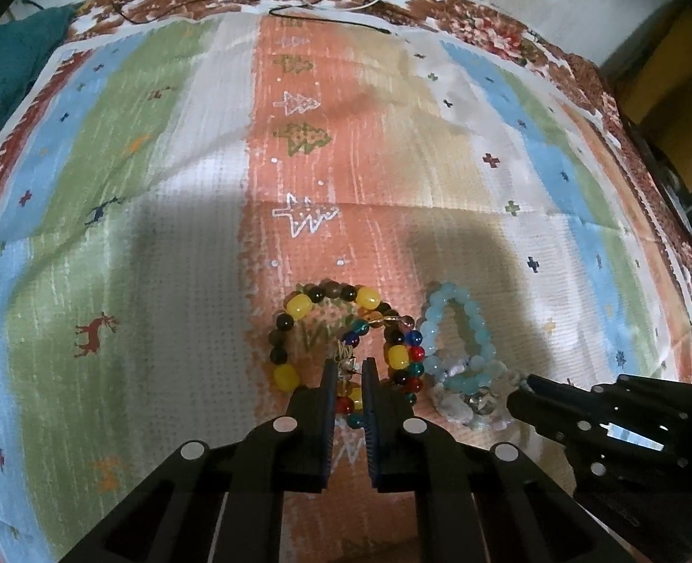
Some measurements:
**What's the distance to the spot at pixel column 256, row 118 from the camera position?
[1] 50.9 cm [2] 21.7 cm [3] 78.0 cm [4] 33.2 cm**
[2]

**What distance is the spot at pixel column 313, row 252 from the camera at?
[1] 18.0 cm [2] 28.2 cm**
[1]

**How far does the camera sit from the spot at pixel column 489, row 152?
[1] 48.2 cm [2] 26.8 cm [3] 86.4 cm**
[2]

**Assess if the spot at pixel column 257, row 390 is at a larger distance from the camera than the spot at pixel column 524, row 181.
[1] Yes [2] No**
[2]

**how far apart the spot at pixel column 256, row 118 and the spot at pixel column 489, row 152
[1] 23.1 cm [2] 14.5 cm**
[1]

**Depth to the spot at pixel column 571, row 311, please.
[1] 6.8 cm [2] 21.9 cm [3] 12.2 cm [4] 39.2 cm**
[2]

